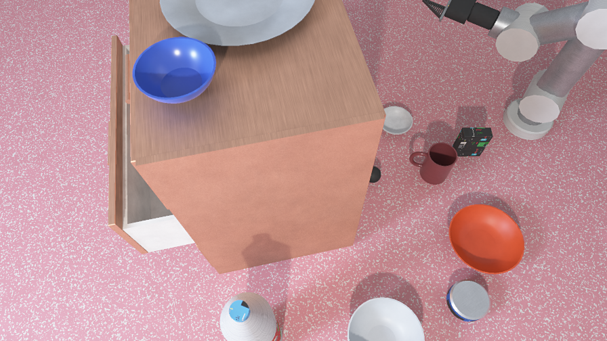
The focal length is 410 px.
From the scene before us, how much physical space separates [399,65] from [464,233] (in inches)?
21.45

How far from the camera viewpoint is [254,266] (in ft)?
3.157

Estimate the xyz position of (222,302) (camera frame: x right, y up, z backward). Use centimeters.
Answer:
(-18.2, -29.6, -92.5)

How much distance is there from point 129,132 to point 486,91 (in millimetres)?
966

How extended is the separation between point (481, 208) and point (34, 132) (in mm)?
1211

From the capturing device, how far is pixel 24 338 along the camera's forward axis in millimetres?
898

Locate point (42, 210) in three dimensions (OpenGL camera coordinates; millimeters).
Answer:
(-661, -102, -1045)

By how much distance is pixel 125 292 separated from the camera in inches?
37.03

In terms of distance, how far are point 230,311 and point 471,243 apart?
61.9 centimetres

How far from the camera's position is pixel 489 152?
1096 millimetres

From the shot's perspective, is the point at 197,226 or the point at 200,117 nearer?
the point at 200,117

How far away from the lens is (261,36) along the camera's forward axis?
0.592 m

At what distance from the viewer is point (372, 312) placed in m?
0.888

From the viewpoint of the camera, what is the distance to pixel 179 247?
98.9 cm

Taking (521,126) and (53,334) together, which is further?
(521,126)

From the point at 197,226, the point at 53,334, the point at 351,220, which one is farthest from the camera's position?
the point at 53,334

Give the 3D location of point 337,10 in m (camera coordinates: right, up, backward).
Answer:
(0.053, 0.247, -0.635)

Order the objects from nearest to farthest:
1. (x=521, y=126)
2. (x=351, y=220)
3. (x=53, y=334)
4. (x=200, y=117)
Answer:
(x=200, y=117) < (x=351, y=220) < (x=53, y=334) < (x=521, y=126)

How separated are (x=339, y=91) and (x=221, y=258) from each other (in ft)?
1.561

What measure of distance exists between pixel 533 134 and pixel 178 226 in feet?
3.017

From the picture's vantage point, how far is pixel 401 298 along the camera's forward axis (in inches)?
36.20

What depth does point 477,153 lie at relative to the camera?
107.9 centimetres

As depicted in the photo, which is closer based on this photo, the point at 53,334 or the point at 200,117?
the point at 200,117
